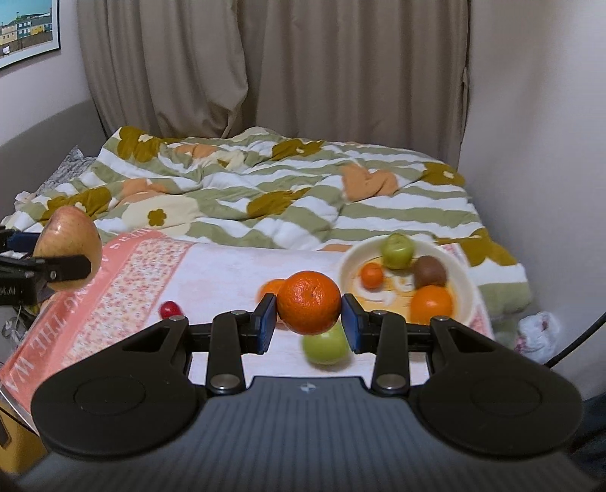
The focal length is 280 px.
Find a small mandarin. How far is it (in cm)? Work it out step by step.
Position in the image: (372, 274)
Opposite edges: (367, 263), (377, 290)
Apparent span = sqrt((377 - 367)**2 + (290 - 263)**2) = 29 px
Real span ~ 4.0 cm
Depth = focal length * real span / apparent span = 280 * 4.0 / 29 = 38.6 cm
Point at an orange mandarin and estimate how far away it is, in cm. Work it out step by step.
Position in the image: (310, 301)
Opposite edges: (309, 271), (309, 335)
Apparent span = 335 - 271 = 64 px
Real span ~ 3.2 cm
Depth = focal length * real span / apparent span = 280 * 3.2 / 64 = 14.0 cm
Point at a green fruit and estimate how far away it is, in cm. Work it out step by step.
Position in the image: (397, 249)
Opposite edges: (391, 270), (402, 234)
Apparent span = sqrt((402 - 391)**2 + (270 - 234)**2) = 38 px
Real span ~ 5.4 cm
Depth = focal length * real span / apparent span = 280 * 5.4 / 38 = 39.8 cm
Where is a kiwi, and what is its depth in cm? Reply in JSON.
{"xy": [429, 270], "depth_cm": 35.9}
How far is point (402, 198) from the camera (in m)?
0.919
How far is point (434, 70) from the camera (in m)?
1.121
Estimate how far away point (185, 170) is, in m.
1.048
